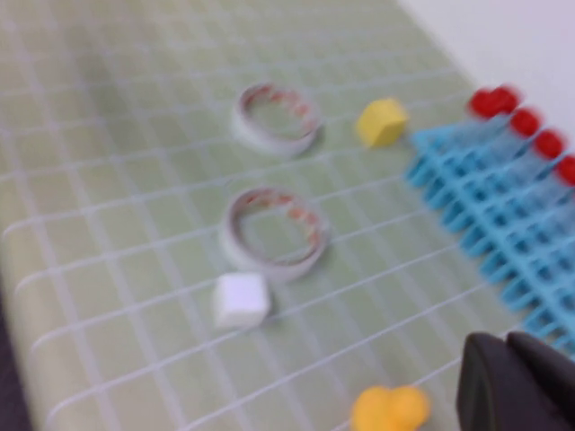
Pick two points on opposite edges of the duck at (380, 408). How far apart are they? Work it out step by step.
Actual size ≈ 5.5 cm
Endpoints: (352, 408), (429, 408)
Size in pixels = 429 - 352 = 77 px
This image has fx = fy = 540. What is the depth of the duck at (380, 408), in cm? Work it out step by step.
Distance from the camera = focal length · actual size / size in pixels = 540 · 5.5 / 77 = 38.6 cm
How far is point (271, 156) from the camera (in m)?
0.55
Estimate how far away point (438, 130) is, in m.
0.58
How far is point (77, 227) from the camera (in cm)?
43.8
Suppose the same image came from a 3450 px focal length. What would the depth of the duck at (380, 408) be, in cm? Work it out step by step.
Distance from the camera = focal length · actual size / size in pixels = 3450 · 5.5 / 77 = 246.4 cm
